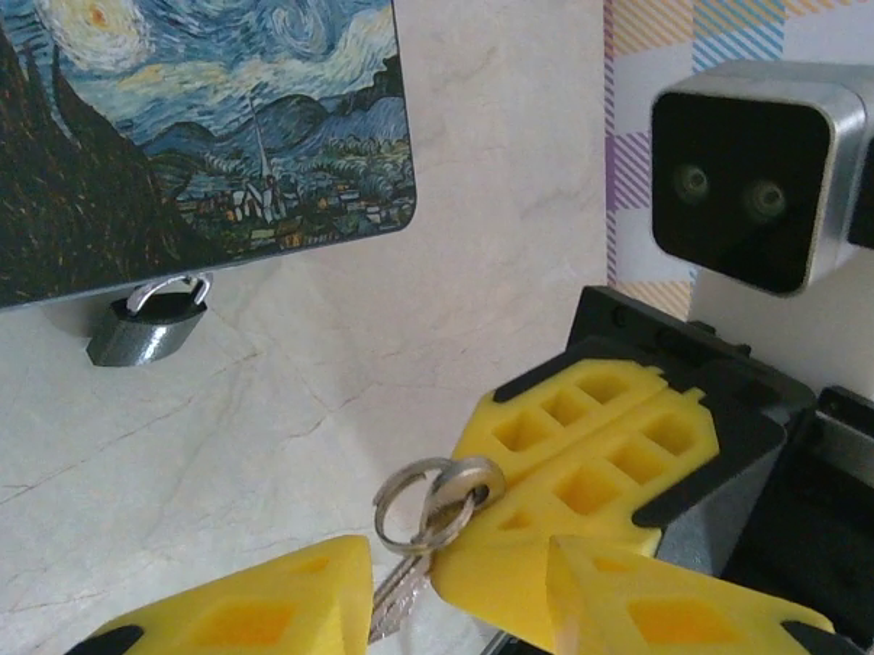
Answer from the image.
To get to the padlock at [147, 326] in this view, which way must the thin silvery key at [465, 486] slide, left or right? -> Left
If someone slid the padlock at [147, 326] over to the thin silvery key at [465, 486], would it travel up or down in the frame? -> Down
Is the thin silvery key at [465, 486] at a smaller or larger distance from the camera than the padlock at [147, 326]? Say closer or farther. -> Closer
